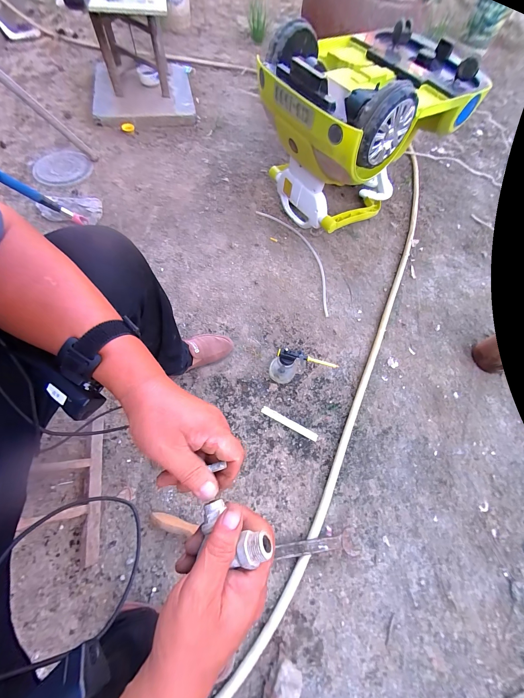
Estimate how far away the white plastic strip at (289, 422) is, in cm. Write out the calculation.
Opposite edges: (261, 408), (317, 439)
Real span ≈ 18.5 cm
Span in the image = sqrt((317 - 261)^2 + (439 - 408)^2) = 64 px
Focal length ≈ 250 px
Distance = focal length * real span / span in the image = 250 * 18.5 / 64 = 72.3 cm
